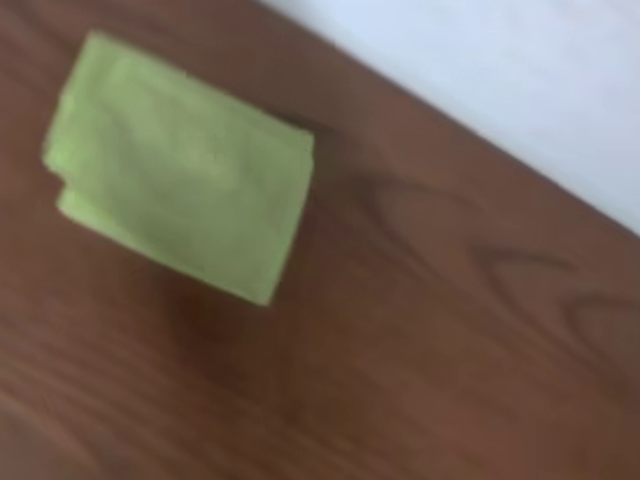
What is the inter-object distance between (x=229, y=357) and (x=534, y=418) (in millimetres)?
242

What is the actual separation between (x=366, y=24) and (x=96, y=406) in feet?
1.17

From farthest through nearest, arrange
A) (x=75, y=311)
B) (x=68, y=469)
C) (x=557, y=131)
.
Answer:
1. (x=557, y=131)
2. (x=75, y=311)
3. (x=68, y=469)

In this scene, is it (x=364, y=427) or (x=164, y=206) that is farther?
(x=364, y=427)

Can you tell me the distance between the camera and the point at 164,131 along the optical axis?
1.523ft

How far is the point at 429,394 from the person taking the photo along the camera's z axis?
528 mm

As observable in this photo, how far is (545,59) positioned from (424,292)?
0.20 metres

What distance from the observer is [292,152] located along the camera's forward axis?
19.76 inches

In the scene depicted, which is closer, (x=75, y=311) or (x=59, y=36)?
(x=75, y=311)

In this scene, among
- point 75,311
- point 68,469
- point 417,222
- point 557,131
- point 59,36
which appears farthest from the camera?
point 557,131

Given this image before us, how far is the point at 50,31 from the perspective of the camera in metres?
0.49

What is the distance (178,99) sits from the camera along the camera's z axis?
47.4 cm

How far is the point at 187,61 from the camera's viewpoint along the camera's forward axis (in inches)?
20.82

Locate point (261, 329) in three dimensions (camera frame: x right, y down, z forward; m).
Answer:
(-0.037, 0.058, 0.489)

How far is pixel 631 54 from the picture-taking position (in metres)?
0.56

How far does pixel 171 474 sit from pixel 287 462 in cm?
7.3

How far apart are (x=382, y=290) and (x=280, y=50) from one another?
0.19m

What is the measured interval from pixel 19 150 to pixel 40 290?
0.09m

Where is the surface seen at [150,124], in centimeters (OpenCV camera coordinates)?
(-10.2, -6.9, 46.1)

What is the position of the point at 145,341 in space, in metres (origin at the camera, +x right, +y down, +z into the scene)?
(-0.104, 0.061, 0.455)

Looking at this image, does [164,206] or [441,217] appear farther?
[441,217]

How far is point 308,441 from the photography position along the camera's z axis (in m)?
0.48

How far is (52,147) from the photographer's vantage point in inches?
17.13
